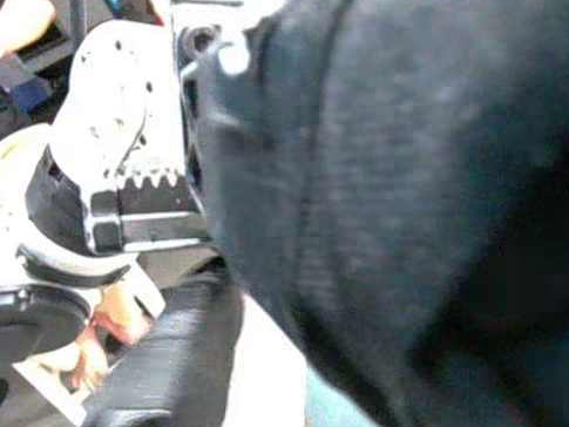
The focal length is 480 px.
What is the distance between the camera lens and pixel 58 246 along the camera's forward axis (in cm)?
20.9

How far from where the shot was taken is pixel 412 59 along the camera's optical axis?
5.9 cm

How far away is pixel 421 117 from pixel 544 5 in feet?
0.059

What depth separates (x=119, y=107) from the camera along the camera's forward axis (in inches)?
6.11

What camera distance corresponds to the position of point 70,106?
0.550 ft

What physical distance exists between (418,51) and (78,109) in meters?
0.135

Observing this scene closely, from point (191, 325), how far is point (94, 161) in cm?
10.2

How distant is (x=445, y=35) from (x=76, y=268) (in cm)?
20.5

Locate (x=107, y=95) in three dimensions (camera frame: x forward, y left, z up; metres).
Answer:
(0.156, 0.057, 0.038)

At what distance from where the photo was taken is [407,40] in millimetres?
60

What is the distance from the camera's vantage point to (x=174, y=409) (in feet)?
0.206

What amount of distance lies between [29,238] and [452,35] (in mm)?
207

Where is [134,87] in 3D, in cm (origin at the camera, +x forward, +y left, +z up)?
(15.3, 4.7, 4.0)

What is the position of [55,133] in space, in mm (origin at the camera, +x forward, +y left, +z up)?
(176, 82, 29)

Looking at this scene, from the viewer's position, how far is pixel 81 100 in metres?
0.161

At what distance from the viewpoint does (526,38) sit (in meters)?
0.049

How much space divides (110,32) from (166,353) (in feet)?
0.397

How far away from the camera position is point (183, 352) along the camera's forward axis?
7.0 cm
